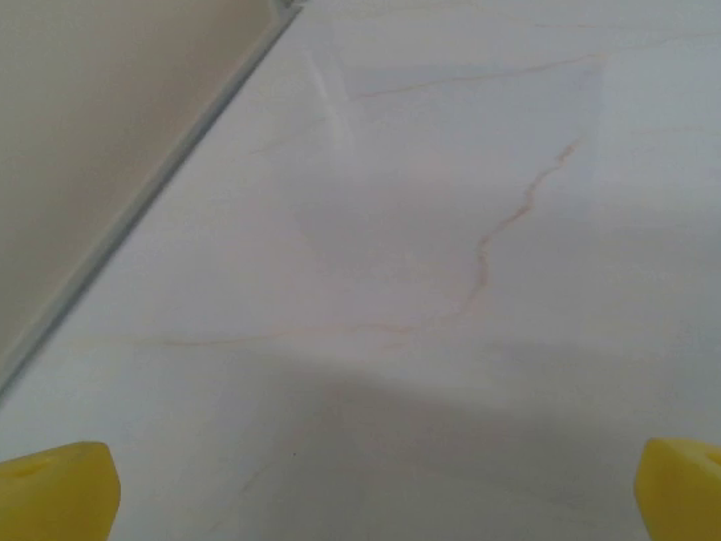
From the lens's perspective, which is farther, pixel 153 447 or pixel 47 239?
pixel 47 239

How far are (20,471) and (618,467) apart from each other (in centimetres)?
14.6

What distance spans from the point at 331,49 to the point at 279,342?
21.4 cm

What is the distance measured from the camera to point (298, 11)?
0.393 m

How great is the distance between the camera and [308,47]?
0.349m

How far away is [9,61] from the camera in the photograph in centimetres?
27.5

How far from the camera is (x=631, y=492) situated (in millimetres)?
142

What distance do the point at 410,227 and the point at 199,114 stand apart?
0.743 feet

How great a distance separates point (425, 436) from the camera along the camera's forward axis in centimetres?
17.1

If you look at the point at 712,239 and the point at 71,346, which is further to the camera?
the point at 71,346

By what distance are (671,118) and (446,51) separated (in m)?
0.130

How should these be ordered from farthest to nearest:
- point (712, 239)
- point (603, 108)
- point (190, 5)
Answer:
point (190, 5), point (603, 108), point (712, 239)

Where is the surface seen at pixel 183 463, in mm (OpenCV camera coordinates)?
(-64, 69, 188)

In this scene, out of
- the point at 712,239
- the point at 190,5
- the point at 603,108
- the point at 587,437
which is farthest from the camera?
the point at 190,5

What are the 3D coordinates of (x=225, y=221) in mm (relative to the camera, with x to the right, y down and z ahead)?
(-67, -24, 258)

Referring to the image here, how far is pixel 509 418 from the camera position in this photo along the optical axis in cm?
16.6

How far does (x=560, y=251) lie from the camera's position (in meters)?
0.191

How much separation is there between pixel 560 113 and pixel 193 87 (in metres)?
0.264

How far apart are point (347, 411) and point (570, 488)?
0.075m

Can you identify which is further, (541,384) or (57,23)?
(57,23)

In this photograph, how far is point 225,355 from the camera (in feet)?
0.702

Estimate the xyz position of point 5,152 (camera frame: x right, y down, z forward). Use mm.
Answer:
(-189, -63, 277)

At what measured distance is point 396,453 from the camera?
0.170m
